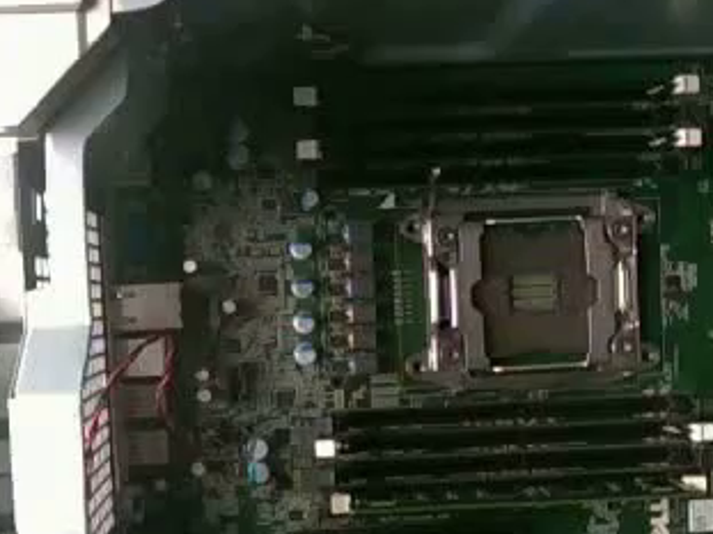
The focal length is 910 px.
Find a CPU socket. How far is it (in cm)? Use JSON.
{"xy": [533, 276], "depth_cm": 36.0}
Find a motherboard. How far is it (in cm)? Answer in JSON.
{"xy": [512, 390], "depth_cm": 36.1}
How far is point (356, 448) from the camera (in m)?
0.357
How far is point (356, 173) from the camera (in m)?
0.357
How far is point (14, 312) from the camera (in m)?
0.375
